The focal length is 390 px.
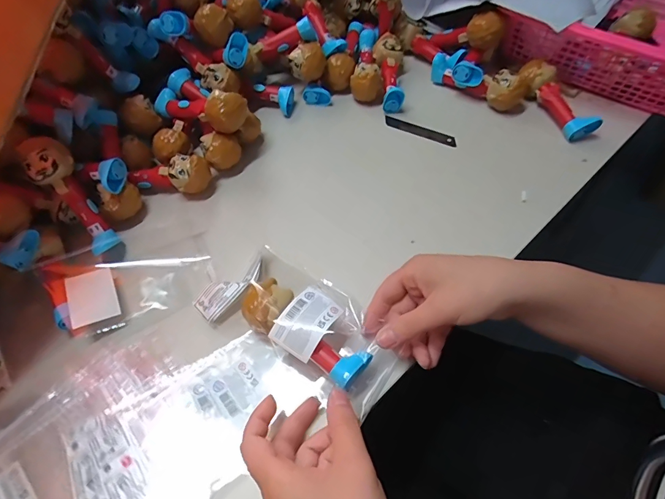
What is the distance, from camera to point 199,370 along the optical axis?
34.5 cm

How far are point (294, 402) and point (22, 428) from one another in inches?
8.83

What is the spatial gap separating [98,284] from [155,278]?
5.3 centimetres

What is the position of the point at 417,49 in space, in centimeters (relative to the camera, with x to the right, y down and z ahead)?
(12.4, -29.3, 56.9)

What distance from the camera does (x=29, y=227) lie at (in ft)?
1.25

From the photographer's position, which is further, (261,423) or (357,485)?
(261,423)

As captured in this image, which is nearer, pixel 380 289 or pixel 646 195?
pixel 380 289

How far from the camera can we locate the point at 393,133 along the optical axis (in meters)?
0.51

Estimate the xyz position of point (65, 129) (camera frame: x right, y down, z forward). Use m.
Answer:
(-0.278, -0.125, 0.402)

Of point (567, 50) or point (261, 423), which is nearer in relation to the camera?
point (261, 423)

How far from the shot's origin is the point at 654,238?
130.1 centimetres

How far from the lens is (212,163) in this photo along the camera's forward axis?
0.46m

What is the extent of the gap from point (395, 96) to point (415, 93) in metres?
0.04

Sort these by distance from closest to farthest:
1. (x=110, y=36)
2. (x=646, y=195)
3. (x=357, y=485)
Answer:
(x=357, y=485), (x=110, y=36), (x=646, y=195)

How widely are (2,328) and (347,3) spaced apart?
1.923 ft

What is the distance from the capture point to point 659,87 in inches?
18.26

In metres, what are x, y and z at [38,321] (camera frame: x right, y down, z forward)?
(-0.283, 0.069, 0.373)

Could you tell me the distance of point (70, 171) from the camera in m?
0.39

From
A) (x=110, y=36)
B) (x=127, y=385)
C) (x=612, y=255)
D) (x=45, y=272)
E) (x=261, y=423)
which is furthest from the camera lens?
(x=612, y=255)

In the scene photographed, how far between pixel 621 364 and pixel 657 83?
0.36 metres

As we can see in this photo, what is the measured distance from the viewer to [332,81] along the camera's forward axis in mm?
539

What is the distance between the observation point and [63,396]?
0.33 m

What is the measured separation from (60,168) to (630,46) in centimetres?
62.5
